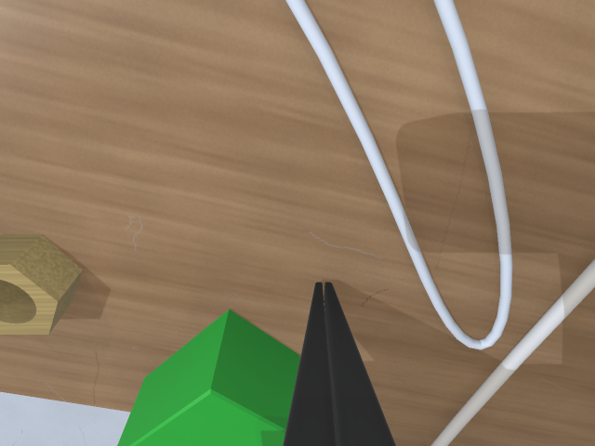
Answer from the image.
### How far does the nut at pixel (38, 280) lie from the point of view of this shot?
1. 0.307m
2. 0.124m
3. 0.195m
2. 0.124m

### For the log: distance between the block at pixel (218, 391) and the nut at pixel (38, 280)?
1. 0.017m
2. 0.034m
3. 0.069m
3. 0.069m

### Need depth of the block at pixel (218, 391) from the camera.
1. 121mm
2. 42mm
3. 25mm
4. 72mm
1. 121mm

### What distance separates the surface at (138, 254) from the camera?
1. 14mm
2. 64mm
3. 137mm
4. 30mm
3. 137mm

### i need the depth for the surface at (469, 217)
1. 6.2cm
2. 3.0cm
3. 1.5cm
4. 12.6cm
4. 12.6cm

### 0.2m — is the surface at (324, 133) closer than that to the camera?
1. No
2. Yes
2. Yes

